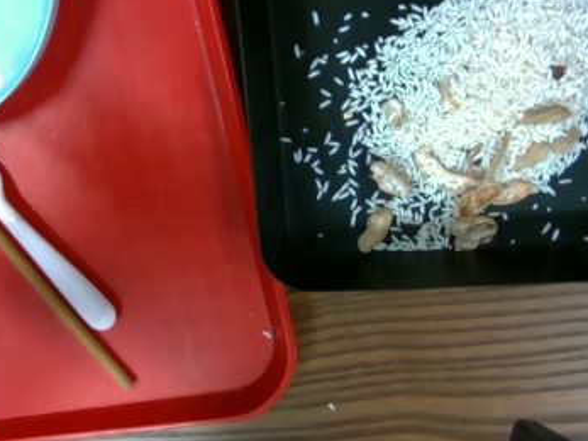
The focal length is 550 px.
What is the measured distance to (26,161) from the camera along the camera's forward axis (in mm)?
324

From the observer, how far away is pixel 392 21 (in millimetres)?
286

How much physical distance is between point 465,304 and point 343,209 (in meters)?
0.09

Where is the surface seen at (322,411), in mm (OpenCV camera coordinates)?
(17, 115, 331)

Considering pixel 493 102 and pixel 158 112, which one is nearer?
pixel 493 102

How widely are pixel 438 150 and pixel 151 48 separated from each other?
0.540ft

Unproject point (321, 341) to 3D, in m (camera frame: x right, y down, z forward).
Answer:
(0.015, 0.071, 0.323)

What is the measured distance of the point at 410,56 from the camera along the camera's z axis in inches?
11.33

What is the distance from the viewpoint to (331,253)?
1.021 ft

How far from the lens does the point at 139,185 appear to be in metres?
0.32

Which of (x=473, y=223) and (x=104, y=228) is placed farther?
(x=104, y=228)

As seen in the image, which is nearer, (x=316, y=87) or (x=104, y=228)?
(x=316, y=87)

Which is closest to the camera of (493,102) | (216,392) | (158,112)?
(493,102)

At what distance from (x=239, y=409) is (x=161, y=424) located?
5.3cm

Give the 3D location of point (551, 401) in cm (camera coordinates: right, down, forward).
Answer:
(14.2, 10.1, 31.4)

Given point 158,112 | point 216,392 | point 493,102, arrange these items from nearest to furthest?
point 493,102, point 158,112, point 216,392

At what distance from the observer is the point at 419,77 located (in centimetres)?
28.9

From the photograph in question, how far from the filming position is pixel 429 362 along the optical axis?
0.32m

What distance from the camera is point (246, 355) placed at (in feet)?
1.08

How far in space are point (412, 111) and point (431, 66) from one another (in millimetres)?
23

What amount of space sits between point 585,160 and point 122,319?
273 mm

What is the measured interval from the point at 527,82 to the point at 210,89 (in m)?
0.16

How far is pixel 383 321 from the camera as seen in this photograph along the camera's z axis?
31.7cm
